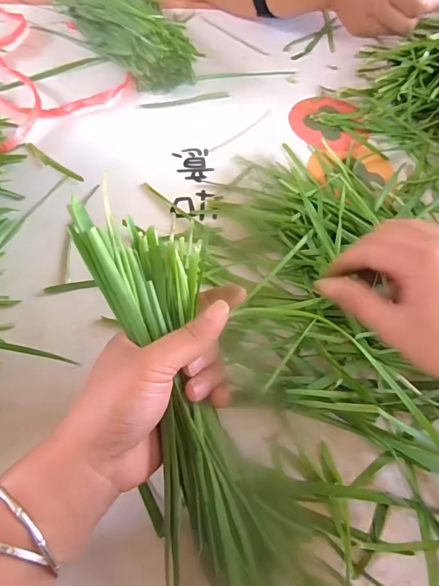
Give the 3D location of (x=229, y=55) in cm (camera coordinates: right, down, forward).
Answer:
(1.5, -31.2, 54.4)

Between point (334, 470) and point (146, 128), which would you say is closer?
point (334, 470)

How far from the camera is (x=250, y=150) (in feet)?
1.425

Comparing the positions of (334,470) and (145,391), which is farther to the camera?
(334,470)

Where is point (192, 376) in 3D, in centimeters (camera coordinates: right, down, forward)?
(-1.5, 4.9, 23.5)

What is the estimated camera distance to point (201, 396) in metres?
0.232

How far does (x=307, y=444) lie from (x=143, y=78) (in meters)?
0.434

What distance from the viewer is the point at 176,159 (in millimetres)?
430

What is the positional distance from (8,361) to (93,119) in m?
0.289

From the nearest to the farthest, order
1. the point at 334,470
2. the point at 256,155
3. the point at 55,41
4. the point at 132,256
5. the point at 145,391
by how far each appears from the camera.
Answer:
the point at 145,391, the point at 132,256, the point at 334,470, the point at 256,155, the point at 55,41

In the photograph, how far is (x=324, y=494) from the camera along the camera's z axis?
262 millimetres

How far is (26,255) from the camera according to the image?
0.355m

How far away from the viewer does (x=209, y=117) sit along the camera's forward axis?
46.7 centimetres

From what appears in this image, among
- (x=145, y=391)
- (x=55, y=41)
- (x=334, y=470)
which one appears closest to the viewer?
(x=145, y=391)

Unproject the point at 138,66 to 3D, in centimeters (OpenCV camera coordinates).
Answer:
(-9.1, -25.6, 47.4)

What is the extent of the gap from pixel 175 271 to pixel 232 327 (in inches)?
3.74

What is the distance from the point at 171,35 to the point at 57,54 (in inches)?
6.29

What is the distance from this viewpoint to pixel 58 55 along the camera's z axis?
1.710 feet

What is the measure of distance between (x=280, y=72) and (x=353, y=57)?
0.363 ft

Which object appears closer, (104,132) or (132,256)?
(132,256)

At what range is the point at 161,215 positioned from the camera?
380mm

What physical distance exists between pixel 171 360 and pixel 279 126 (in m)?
0.344

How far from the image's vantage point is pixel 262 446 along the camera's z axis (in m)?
0.276
